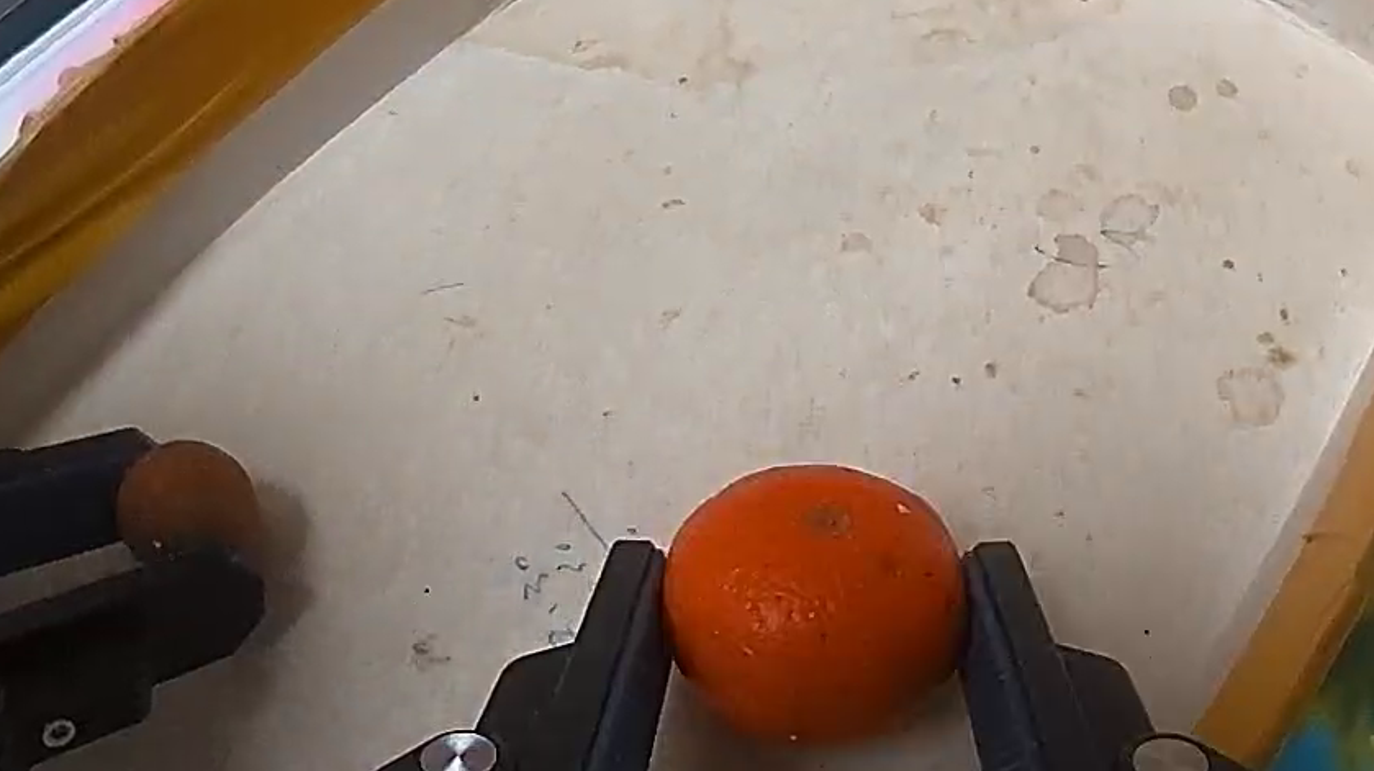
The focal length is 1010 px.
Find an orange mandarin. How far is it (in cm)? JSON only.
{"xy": [816, 626], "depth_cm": 10.1}
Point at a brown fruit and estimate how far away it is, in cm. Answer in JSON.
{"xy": [190, 498], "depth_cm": 12.6}
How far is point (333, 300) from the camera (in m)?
0.162
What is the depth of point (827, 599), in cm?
10.2
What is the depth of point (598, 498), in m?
0.144
